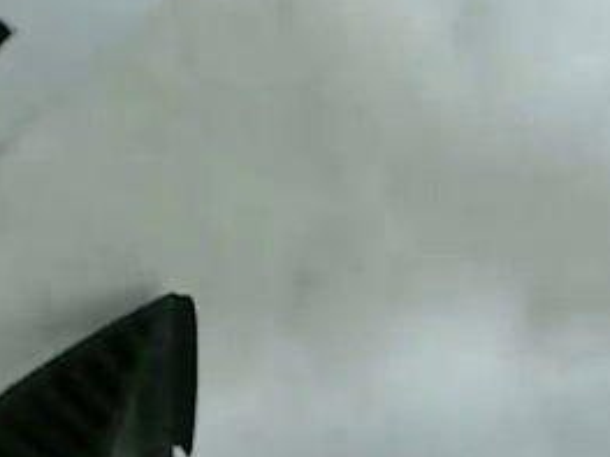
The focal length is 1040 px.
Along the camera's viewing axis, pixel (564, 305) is 12.7 cm out.
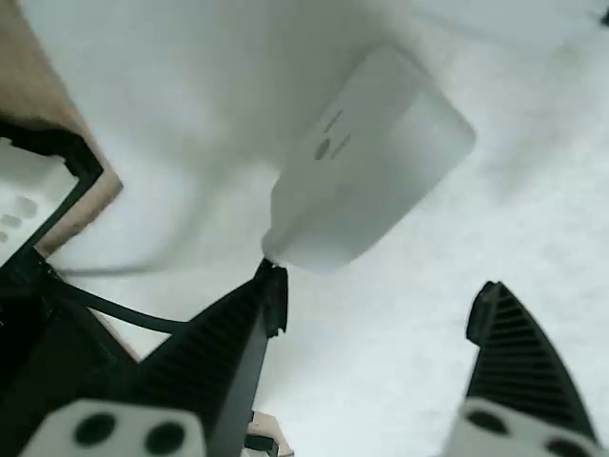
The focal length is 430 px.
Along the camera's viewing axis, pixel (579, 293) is 14.1 cm out.
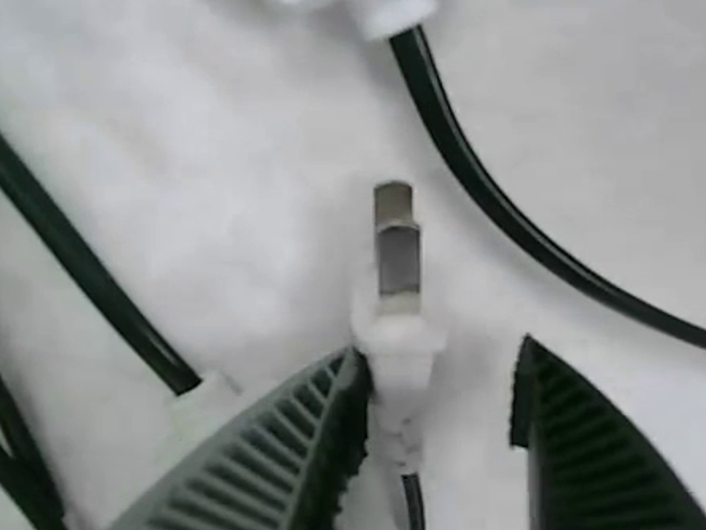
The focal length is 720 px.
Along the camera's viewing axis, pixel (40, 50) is 11.4 cm out.
